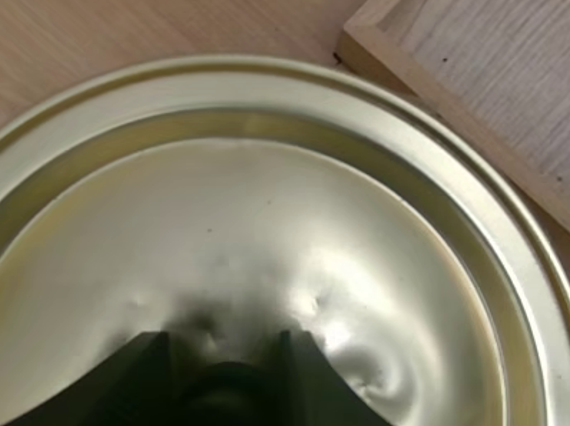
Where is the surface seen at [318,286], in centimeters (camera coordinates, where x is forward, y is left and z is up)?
(12.6, -0.8, -1.7)

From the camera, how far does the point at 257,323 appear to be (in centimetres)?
12.7

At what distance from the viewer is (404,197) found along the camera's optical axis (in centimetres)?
13.2

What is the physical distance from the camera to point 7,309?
0.441ft

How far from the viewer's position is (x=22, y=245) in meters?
0.134

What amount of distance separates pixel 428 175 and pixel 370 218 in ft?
0.058

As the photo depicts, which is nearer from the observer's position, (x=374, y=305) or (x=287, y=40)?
(x=374, y=305)

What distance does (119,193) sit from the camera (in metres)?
0.128

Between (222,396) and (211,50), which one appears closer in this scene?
(222,396)

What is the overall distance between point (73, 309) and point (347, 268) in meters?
0.064

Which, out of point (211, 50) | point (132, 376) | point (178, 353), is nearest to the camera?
point (132, 376)

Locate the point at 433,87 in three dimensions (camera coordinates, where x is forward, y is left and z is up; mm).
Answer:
(182, -48, 41)

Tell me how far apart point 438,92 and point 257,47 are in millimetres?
69

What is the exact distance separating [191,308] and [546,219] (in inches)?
4.80

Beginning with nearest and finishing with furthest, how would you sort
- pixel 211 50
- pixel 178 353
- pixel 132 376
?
pixel 132 376 → pixel 178 353 → pixel 211 50

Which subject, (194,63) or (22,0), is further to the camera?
(22,0)

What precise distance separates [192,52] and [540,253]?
5.51 inches

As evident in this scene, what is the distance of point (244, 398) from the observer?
0.377 ft

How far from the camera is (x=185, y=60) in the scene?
0.131m

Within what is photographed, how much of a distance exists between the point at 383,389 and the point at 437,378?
0.047 feet

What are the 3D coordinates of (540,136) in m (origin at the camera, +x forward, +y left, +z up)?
(0.195, -0.090, 0.027)

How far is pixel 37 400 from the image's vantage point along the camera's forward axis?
5.16 inches

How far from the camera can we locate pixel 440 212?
13.3 cm
